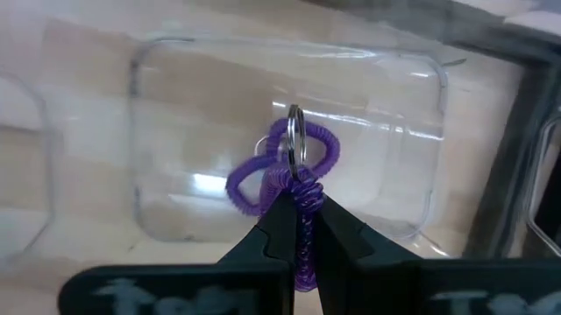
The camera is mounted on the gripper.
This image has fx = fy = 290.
Estimate the camera's range to pixel <252, 115>. 205 millimeters.
Give me the range from the camera to pixel <472, 290>. 37 millimeters.
I'm wondering how far pixel <526, 99> is from pixel <252, 115>. 212 millimeters.
Find the depth of pixel <526, 99>. 219 millimeters.
What is the true 3D distance from pixel <472, 93> to pixel <472, 290>? 232 millimeters.
